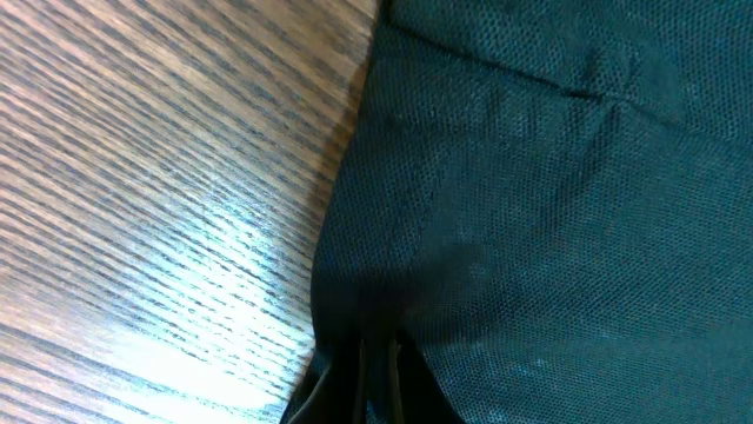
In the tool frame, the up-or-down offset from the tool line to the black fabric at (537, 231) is 28 mm up.
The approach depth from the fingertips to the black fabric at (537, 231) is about 10 mm.
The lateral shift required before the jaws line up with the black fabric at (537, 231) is 39 mm right.
